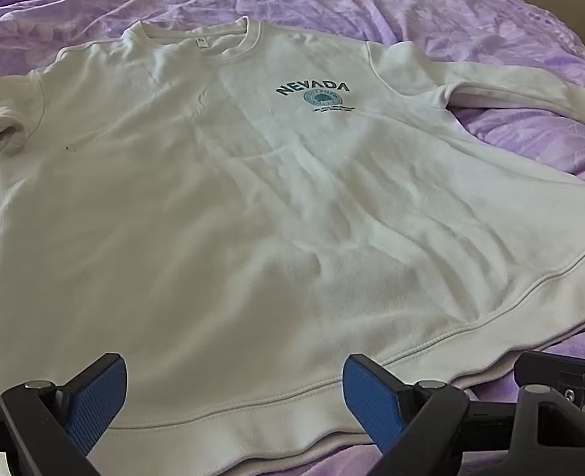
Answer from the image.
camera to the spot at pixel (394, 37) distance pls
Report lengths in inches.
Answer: 27.9 inches.
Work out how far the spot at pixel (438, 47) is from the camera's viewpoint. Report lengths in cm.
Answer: 71.7 centimeters.
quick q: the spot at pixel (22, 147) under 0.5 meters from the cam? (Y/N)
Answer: Y.
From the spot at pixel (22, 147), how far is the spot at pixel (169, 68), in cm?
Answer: 23.7 centimeters.
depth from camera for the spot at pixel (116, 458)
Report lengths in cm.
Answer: 20.8 centimeters.
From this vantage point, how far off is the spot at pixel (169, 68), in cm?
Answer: 54.1 centimeters.
